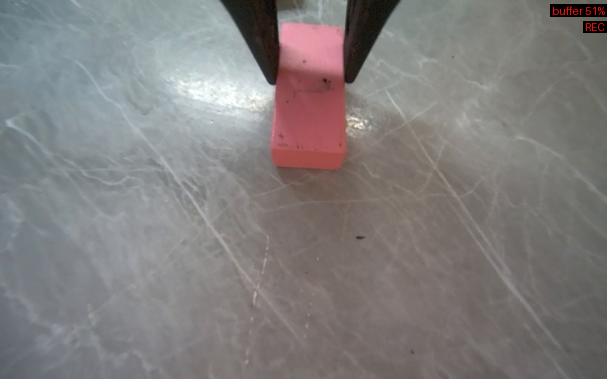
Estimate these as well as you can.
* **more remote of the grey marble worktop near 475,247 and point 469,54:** point 469,54
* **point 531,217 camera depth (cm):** 9
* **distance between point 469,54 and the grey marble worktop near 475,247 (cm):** 10
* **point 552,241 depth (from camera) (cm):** 9
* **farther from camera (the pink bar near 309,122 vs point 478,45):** point 478,45
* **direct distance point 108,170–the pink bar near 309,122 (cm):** 8
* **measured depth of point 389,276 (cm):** 8
